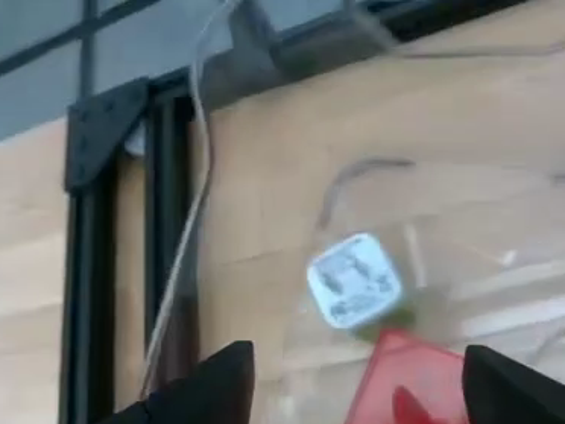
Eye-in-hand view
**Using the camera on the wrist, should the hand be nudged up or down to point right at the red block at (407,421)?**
down

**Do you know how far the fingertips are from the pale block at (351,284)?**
0.084 m

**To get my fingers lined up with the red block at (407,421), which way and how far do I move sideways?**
0.026 m right

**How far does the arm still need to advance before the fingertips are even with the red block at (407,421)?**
0.059 m

